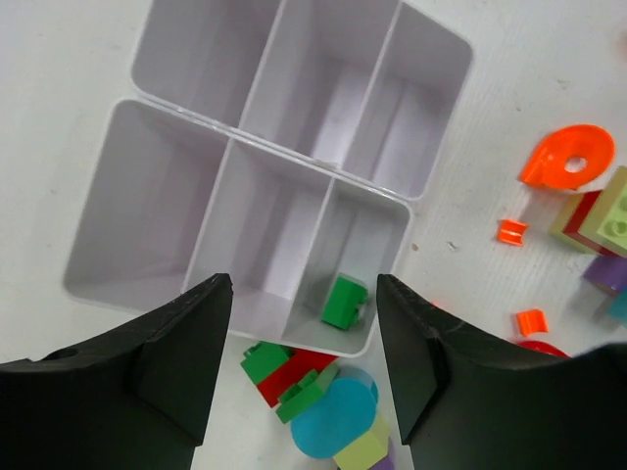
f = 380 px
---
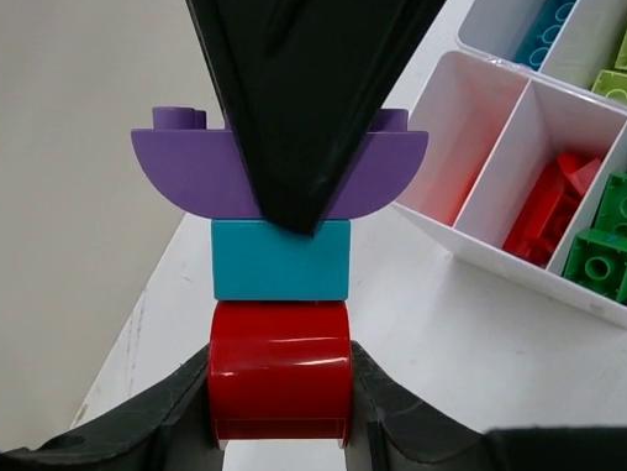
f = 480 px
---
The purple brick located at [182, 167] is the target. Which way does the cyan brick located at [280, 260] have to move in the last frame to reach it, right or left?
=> left
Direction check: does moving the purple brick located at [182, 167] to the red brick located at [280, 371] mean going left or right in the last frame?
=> right
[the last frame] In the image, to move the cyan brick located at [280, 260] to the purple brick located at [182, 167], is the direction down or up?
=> up
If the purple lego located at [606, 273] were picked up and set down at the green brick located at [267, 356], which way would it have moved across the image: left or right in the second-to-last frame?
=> left
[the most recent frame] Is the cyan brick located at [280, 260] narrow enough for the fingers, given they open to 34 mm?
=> yes
